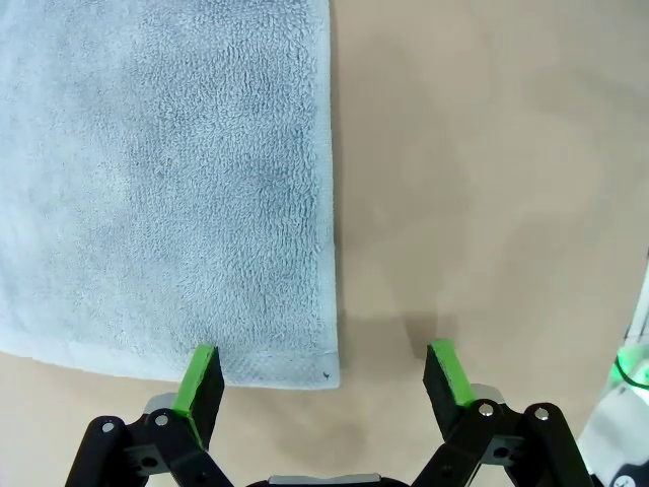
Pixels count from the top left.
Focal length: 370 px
Point (526, 300) is it farther from camera than point (379, 51)? (Y/N)
Answer: Y.
Point (296, 73) and the towel at (171, 182): distance? Round it.
Answer: ~6 centimetres.
Is the towel at (171, 182) at a shallower depth than point (433, 430)? (Y/N)
Answer: Y.
What depth does the camera see point (296, 73) at? Round it.
Answer: ~12 centimetres.
Check whether the distance from the camera to point (169, 462) exceeds 6 centimetres. (Y/N)
Answer: Y.
